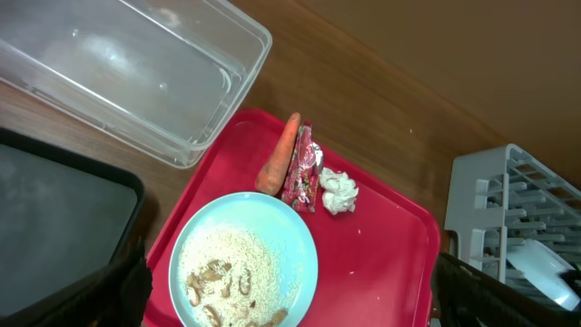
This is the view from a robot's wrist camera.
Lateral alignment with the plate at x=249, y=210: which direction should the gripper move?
left

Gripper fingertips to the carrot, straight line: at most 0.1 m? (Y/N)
N

